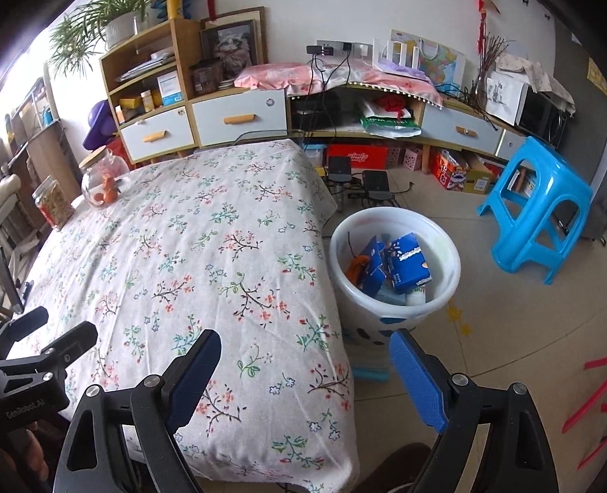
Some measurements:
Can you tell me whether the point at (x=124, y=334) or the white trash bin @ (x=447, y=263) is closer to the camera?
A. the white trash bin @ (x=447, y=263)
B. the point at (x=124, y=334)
B
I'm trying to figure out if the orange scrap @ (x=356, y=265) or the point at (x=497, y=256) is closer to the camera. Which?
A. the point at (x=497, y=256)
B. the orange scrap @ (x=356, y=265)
B
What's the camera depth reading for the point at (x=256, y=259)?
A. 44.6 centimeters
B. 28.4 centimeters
B
